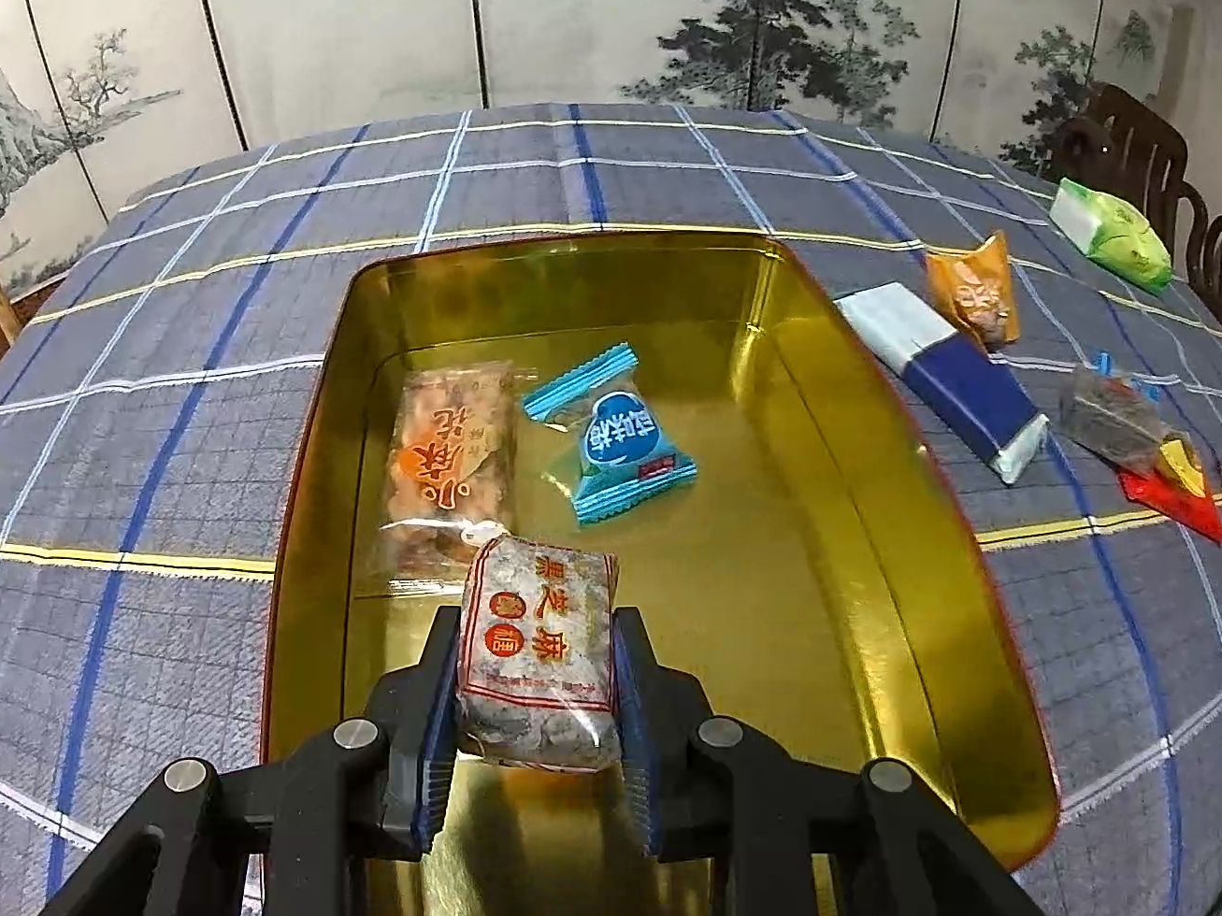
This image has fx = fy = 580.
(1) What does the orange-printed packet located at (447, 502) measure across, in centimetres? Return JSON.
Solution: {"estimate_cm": 4.0}
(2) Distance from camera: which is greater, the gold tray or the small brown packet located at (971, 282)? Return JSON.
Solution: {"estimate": "small brown packet"}
